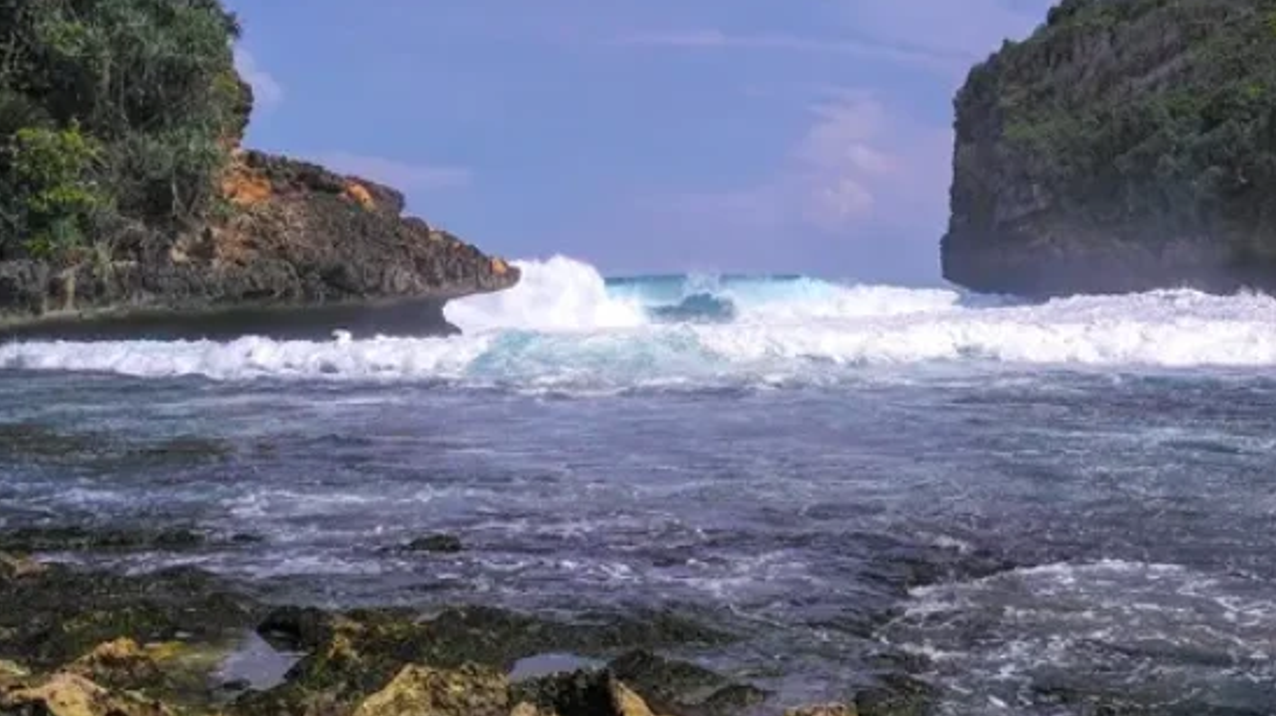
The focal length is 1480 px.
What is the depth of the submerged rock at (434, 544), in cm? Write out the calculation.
Edge pixels: (404, 545), (464, 545)
Real size: about 34.8 cm
Apparent size = 464 - 404 = 60 px
Depth = focal length * real size / apparent size = 1480 * 34.8 / 60 = 858.4 cm
